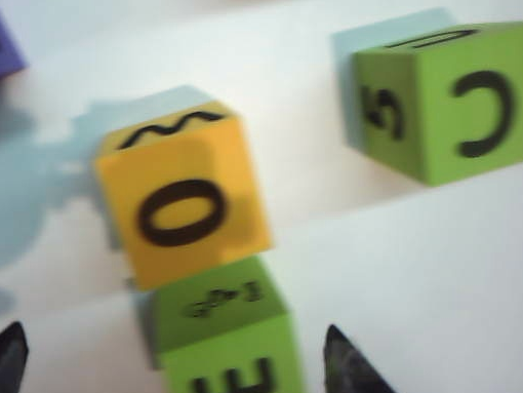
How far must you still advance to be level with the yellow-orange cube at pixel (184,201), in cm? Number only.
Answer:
6.5
